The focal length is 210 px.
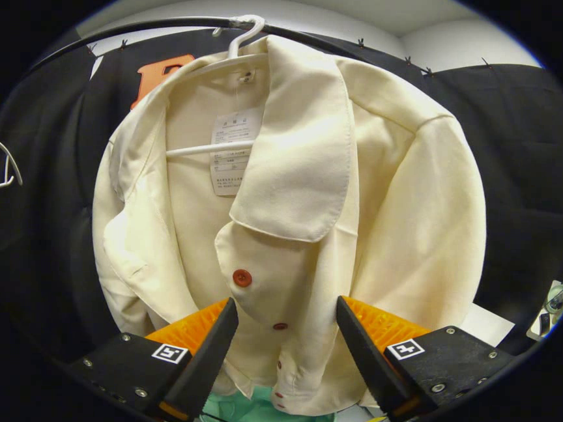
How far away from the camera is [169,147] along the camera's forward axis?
170 mm

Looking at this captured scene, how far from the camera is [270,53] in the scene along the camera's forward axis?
0.11 m

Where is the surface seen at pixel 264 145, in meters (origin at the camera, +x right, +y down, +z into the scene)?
(-0.010, -0.042, 0.112)

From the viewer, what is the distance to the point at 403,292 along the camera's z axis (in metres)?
0.12

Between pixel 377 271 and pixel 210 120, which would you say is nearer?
pixel 377 271

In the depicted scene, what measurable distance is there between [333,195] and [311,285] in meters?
0.07

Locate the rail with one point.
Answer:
[150, 25]

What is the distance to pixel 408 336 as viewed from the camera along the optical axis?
0.221 feet

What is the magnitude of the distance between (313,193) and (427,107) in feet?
0.37

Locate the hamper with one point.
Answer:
(255, 418)

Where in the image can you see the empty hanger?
[8,174]

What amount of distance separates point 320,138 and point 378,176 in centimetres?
6.8

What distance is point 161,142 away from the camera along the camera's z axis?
0.15 meters

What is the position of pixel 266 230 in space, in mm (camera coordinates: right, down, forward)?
(-8, 11, 104)

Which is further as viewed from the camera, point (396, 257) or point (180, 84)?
point (180, 84)

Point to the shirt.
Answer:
(294,229)

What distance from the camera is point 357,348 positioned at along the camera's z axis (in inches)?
3.10

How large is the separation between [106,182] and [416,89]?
31.2 cm

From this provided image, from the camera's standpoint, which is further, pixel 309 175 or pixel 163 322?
pixel 163 322

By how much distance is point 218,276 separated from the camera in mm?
180

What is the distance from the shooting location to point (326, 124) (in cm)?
9.9
